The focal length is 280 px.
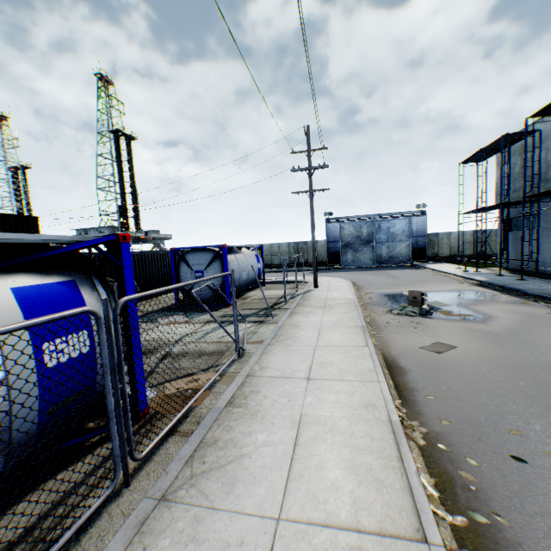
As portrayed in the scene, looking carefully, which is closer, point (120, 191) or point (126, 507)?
point (126, 507)

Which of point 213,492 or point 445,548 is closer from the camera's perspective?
point 445,548

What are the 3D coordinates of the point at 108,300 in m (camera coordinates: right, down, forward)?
(-1.83, 0.28, 3.01)

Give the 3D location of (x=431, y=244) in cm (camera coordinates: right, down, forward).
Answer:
(1845, -371, 3253)

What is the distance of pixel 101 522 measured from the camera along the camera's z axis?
110 inches

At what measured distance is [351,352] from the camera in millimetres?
6785

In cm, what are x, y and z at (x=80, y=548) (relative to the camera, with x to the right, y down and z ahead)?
(-180, 253, 255)

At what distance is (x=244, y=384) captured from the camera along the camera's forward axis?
5492mm

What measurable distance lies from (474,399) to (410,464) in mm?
2493

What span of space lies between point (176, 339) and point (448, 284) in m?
16.4

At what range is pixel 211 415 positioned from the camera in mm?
4516

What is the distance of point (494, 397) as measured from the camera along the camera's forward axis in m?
4.89

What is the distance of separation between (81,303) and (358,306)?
10.1 m

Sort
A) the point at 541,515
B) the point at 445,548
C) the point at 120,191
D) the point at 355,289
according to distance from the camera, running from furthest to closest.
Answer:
the point at 120,191 → the point at 355,289 → the point at 541,515 → the point at 445,548

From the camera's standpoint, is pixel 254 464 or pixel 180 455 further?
pixel 180 455

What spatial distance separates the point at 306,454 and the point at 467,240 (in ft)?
118

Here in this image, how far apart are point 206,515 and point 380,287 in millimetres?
16435

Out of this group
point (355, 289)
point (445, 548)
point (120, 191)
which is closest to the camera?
point (445, 548)

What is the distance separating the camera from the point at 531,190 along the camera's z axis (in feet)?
57.0

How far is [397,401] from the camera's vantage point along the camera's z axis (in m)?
4.88

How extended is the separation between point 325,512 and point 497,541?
1.58 meters

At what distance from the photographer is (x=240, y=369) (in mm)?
6184

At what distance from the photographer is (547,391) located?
16.3 feet
